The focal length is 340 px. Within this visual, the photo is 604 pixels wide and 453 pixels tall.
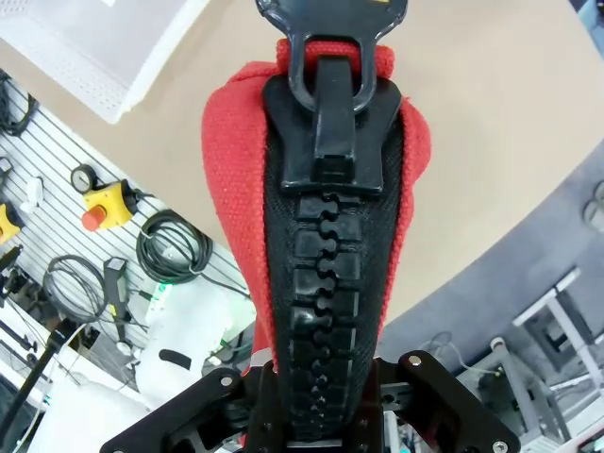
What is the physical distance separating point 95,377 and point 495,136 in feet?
3.45

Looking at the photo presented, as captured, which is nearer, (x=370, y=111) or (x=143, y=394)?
(x=370, y=111)

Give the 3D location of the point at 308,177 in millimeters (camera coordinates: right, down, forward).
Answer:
(1, -10, 63)

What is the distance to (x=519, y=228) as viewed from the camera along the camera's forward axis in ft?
4.75

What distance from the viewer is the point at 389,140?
7.1 cm

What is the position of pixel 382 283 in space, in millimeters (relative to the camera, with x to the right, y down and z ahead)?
(17, 11, 70)

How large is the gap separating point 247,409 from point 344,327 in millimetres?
51

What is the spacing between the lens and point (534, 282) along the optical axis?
1.60 meters

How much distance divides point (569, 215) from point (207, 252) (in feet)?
5.71

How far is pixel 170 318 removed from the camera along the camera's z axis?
0.59 meters

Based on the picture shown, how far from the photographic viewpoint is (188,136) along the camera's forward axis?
403 millimetres

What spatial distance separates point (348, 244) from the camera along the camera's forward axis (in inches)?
2.56

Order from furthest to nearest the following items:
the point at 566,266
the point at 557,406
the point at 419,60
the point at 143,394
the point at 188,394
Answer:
the point at 557,406 > the point at 566,266 > the point at 143,394 > the point at 419,60 > the point at 188,394

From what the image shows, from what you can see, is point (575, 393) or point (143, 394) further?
point (575, 393)

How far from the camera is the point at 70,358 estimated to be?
74.6 centimetres

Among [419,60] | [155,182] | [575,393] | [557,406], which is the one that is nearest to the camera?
[419,60]

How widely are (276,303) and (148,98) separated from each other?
0.40m

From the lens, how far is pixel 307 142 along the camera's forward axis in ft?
0.22

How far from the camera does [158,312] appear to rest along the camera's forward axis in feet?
1.98

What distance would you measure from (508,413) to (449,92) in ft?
8.37

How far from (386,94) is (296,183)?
3.3 cm

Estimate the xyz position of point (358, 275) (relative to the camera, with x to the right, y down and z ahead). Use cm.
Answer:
(1.1, 0.8, 6.6)

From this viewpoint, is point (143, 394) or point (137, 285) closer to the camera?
point (143, 394)
